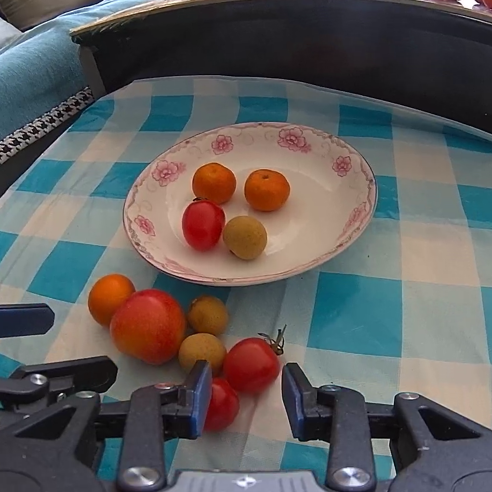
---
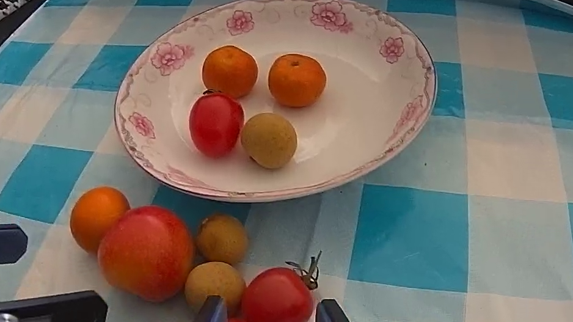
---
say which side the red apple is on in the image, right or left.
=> left
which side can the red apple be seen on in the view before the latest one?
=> left
